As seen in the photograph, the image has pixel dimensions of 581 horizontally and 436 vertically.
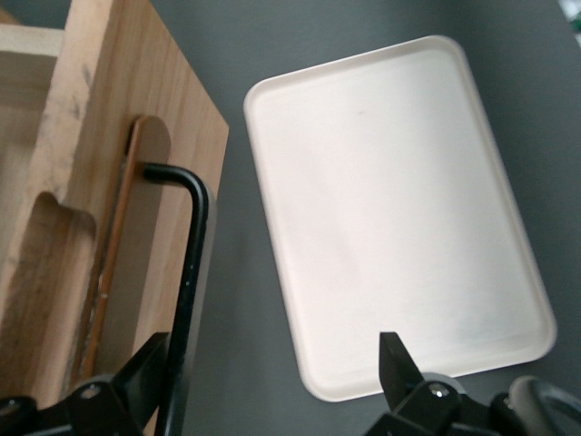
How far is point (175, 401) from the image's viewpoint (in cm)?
12.4

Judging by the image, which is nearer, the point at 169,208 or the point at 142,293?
the point at 142,293

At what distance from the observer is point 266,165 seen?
429 millimetres

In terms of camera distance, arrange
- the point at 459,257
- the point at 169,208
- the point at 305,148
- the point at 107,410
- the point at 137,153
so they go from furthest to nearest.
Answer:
the point at 305,148 → the point at 459,257 → the point at 169,208 → the point at 137,153 → the point at 107,410

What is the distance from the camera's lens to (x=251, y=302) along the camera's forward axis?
406 mm

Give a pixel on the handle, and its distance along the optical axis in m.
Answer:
[191, 272], 0.141 m

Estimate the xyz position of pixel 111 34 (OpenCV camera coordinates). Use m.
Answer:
(-0.075, -0.076, 0.142)

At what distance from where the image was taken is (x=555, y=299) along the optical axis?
1.229 feet

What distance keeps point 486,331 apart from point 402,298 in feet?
0.309

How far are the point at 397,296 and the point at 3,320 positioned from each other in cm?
35.1

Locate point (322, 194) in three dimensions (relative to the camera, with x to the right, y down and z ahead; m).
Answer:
(0.033, -0.028, 0.417)

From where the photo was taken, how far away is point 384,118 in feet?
1.391

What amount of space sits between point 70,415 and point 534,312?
430 millimetres

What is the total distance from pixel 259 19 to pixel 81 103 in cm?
39.6

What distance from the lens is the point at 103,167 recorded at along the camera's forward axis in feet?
0.476

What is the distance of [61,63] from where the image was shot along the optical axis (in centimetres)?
13.8

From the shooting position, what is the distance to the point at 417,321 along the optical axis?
38.5 cm

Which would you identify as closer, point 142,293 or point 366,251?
point 142,293
